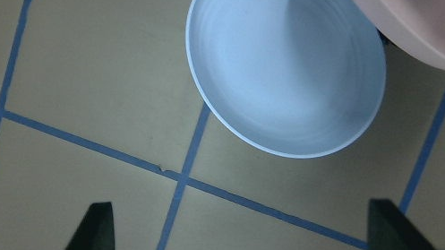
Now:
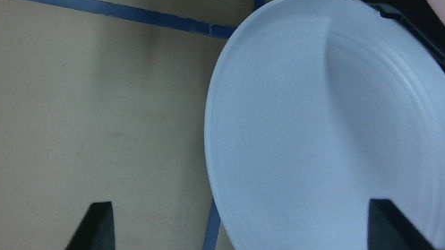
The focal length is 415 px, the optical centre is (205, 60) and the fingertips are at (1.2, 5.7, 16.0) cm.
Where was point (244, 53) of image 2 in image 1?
out of view
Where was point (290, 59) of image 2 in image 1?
out of view
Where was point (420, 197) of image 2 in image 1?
[338, 99]
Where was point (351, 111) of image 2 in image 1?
[301, 36]
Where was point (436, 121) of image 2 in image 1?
[364, 56]
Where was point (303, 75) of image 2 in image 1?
[270, 6]
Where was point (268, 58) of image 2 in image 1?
out of view
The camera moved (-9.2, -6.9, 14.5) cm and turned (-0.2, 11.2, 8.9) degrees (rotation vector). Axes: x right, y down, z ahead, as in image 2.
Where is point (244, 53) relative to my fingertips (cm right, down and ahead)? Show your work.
Match in image 1: out of view, so can't triangulate
Depth by eye ≈ 25.7 cm
Right of the camera = (x - centre x) × depth / focal length = (244 - 205) × 25.7 / 415 = 2.4 cm
Down from the camera = (y - centre y) × depth / focal length = (53 - 60) × 25.7 / 415 = -0.4 cm
Offset = (right, down, depth) - fingertips = (2.4, -0.4, 25.7) - (1.2, 5.7, 16.0) = (1.2, -6.1, 9.7) cm
Between the fingers? no
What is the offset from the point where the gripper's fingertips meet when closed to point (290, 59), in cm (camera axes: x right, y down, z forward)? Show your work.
Match in image 1: out of view, so can't triangulate
Depth by eye ≈ 28.2 cm
Right of the camera = (x - centre x) × depth / focal length = (290 - 205) × 28.2 / 415 = 5.8 cm
Down from the camera = (y - centre y) × depth / focal length = (59 - 60) × 28.2 / 415 = -0.1 cm
Offset = (right, down, depth) - fingertips = (5.8, -0.1, 28.2) - (1.2, 5.7, 16.0) = (4.6, -5.8, 12.2) cm
Between the fingers? no
